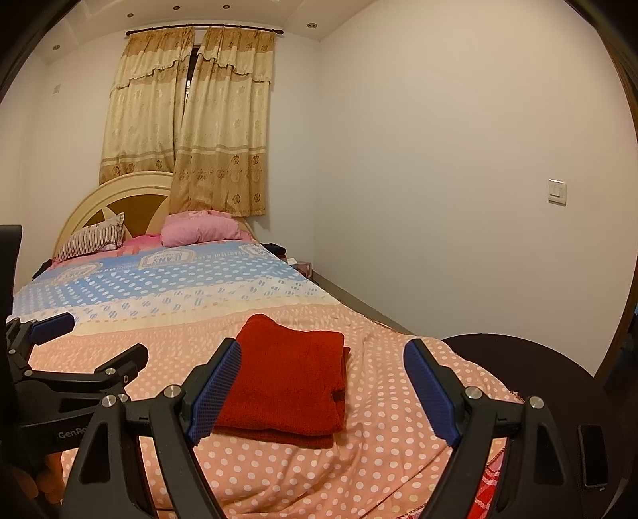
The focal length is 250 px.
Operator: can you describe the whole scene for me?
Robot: it's a bedroom with pale walls and a big bed under a window with closed yellowish curtains. a folded red cloth sits on the bed between the jaws of a black gripper, and there are pillows up by the headboard. a dark round surface with a phone-like black object on it is off to the right.
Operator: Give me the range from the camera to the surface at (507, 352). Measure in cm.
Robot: 46.9
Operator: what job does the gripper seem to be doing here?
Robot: folding or picking up cloth
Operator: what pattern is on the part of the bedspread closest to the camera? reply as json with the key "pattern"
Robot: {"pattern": "polka dots"}
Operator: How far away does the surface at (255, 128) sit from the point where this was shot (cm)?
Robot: 179.2
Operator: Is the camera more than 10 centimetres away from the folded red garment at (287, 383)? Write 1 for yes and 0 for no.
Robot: 1
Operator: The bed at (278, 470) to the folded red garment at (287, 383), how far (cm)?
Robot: 13.3
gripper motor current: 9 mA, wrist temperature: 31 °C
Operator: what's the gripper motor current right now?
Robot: 9 mA
